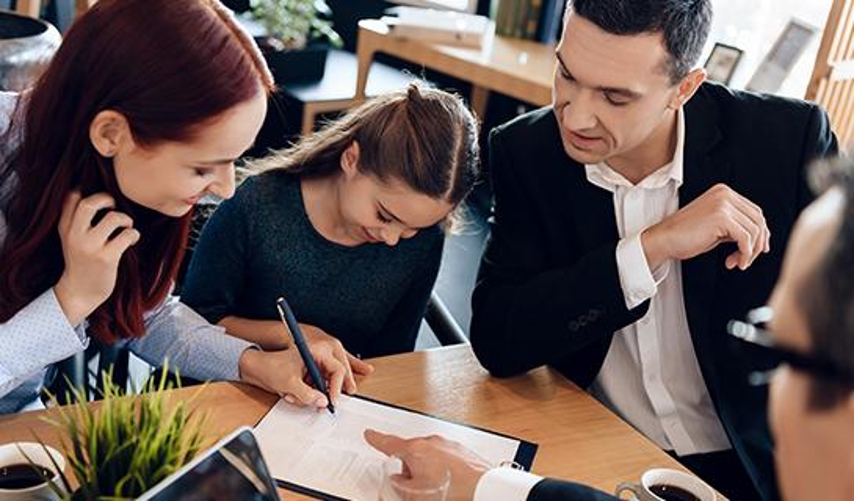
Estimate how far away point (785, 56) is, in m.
2.959
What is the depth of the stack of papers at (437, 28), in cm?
350.8
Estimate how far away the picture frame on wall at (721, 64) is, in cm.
295.1
